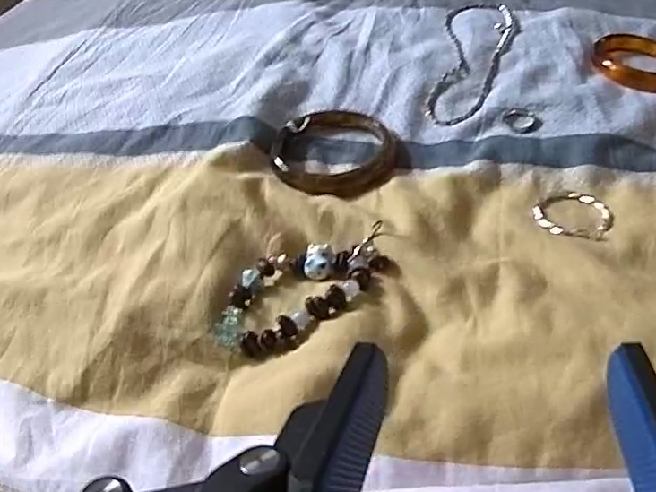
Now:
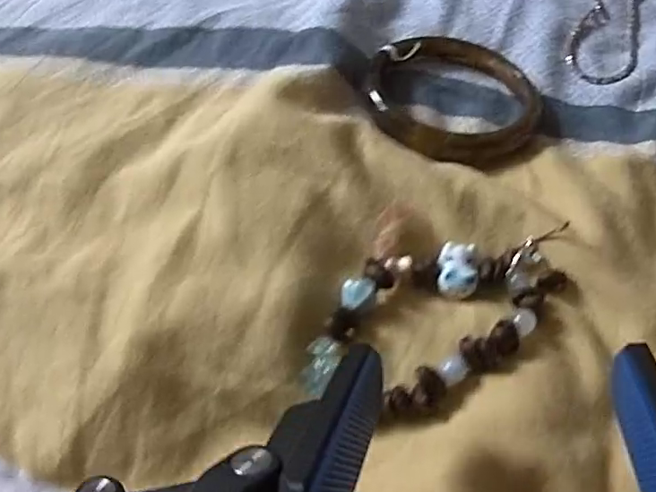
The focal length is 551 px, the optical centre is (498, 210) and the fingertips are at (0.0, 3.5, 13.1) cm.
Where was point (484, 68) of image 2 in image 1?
[362, 128]
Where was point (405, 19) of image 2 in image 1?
[310, 100]
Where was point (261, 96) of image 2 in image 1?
[203, 166]
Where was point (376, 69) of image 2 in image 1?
[280, 140]
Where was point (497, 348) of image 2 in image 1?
[328, 303]
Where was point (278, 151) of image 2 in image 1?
[210, 199]
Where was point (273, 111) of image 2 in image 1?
[208, 175]
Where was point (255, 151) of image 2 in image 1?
[196, 200]
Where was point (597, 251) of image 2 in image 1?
[406, 239]
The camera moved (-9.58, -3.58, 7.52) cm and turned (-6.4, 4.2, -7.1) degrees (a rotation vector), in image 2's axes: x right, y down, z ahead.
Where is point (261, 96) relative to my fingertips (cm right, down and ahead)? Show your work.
Match in image 1: (203, 166)
Lens distortion: too large to triangulate
Estimated depth ≈ 19.3 cm
Right of the camera ≈ -9.0 cm
Down from the camera ≈ -4.4 cm
Offset = (right, down, depth) − fingertips = (-9.0, -4.4, 19.3) − (0.0, 3.5, 13.1) = (-9.0, -7.9, 6.2) cm
Would the fingertips close on that exact spot? no
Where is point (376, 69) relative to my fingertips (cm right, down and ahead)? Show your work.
Match in image 1: (280, 140)
Lens distortion: too large to triangulate
Estimated depth ≈ 22.3 cm
Right of the camera ≈ -5.1 cm
Down from the camera ≈ -5.9 cm
Offset = (right, down, depth) − fingertips = (-5.1, -5.9, 22.3) − (0.0, 3.5, 13.1) = (-5.1, -9.4, 9.2) cm
Would the fingertips close on that exact spot? no
